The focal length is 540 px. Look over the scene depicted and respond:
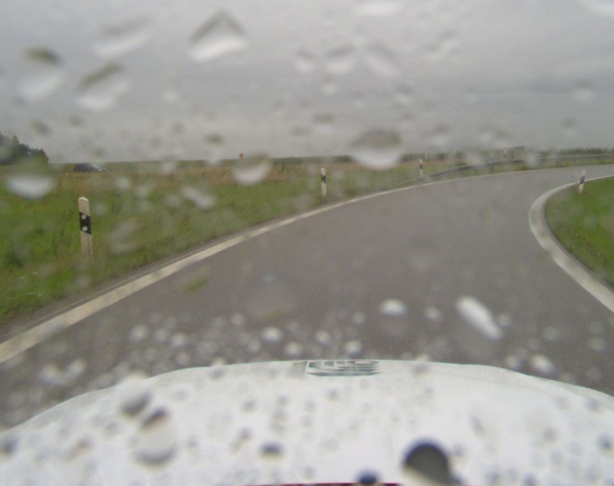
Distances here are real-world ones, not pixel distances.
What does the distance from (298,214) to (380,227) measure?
2478mm

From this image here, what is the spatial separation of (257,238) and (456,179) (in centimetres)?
1773

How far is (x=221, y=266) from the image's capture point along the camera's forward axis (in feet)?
24.5

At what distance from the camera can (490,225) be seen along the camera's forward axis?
37.5 ft

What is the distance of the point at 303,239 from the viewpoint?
31.5 feet

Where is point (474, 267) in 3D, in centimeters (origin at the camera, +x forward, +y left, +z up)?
(739, -229, -30)

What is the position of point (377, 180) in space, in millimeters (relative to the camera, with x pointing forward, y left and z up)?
(24961, -3353, 2932)

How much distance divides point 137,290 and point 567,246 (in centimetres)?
693

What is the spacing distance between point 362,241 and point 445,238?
5.23 ft

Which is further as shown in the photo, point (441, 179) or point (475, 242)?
point (441, 179)

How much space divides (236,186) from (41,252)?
12.4 meters

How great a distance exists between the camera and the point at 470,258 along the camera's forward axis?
26.2 feet

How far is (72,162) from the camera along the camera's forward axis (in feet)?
23.7

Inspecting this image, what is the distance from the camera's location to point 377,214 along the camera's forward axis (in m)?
13.1

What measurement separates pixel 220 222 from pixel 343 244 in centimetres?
329

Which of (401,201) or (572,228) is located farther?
(401,201)

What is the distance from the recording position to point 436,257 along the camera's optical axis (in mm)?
7996

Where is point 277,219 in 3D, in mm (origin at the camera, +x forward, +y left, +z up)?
(12313, 648, 565)

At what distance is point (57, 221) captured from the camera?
11.7m

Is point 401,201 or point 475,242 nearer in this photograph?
point 475,242

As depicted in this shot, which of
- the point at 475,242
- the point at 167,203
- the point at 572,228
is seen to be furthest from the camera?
the point at 167,203

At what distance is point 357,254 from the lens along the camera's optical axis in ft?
27.3

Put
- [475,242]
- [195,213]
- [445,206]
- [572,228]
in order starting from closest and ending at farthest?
1. [475,242]
2. [572,228]
3. [195,213]
4. [445,206]
